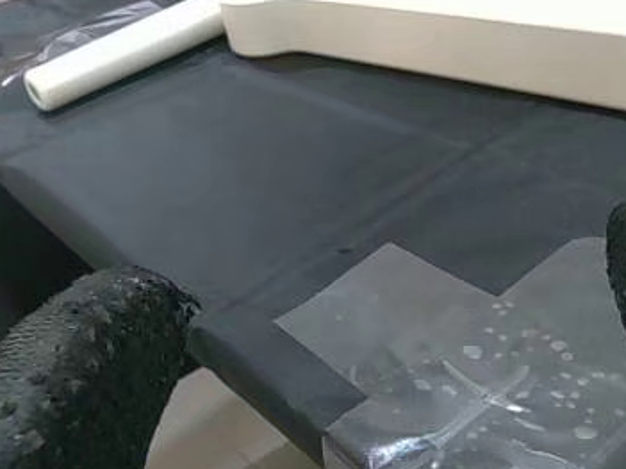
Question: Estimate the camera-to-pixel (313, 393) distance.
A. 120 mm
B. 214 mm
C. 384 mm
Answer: B. 214 mm

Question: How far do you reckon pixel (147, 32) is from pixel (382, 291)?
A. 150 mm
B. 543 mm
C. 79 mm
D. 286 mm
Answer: D. 286 mm

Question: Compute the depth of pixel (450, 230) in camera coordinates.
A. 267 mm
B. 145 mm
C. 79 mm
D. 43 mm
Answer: A. 267 mm

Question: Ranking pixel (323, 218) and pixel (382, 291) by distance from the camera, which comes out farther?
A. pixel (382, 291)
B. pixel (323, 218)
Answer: B. pixel (323, 218)

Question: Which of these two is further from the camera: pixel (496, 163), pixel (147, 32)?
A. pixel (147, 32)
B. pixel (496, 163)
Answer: A. pixel (147, 32)

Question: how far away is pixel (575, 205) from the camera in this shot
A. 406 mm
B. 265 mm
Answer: B. 265 mm

